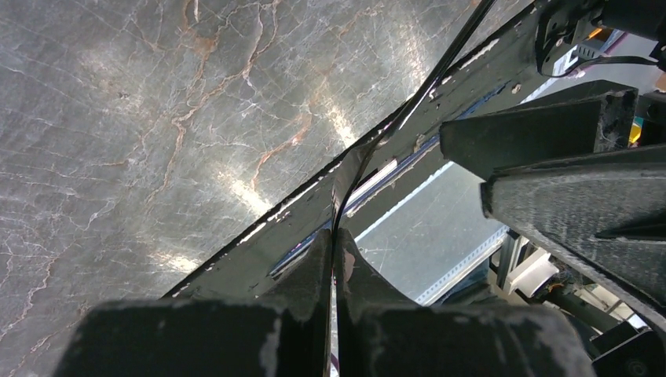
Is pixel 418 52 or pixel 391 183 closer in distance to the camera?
pixel 418 52

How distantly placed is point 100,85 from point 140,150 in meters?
0.041

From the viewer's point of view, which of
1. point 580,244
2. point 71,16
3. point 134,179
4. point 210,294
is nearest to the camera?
point 580,244

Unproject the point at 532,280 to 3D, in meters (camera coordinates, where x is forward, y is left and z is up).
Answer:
(0.882, -0.509, -0.238)

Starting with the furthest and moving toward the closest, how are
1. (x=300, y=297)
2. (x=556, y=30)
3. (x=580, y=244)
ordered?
(x=556, y=30) > (x=580, y=244) > (x=300, y=297)

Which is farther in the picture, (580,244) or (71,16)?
(71,16)

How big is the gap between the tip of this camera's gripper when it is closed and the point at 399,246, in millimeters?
327

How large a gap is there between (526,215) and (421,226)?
1.226ft

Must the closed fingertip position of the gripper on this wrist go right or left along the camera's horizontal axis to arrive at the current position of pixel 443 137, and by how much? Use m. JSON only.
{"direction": "right", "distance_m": 0.045}

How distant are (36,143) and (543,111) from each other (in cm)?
22.9

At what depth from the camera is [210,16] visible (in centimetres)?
16.8

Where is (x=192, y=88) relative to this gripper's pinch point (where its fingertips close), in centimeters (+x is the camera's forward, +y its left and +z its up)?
(3.7, 7.8, 7.4)

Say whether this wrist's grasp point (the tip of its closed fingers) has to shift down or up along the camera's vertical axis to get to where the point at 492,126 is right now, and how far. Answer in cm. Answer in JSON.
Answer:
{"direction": "up", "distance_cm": 4.4}

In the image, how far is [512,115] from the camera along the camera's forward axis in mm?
134

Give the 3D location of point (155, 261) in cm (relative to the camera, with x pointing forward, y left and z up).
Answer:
(25.0, 13.5, -5.3)

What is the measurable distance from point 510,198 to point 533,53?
1.070 ft

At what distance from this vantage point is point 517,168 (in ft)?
0.309

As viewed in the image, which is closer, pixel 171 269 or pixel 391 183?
pixel 171 269

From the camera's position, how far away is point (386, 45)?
9.42 inches

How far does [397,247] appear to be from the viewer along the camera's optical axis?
1.510ft

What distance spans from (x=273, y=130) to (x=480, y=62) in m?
0.204

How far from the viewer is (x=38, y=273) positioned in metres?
0.205

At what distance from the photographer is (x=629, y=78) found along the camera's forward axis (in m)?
0.539

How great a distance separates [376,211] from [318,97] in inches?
6.62

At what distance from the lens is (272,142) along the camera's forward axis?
240 millimetres

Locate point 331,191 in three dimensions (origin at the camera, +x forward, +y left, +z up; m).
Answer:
(0.311, 0.006, -0.001)

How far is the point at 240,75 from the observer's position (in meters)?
0.197
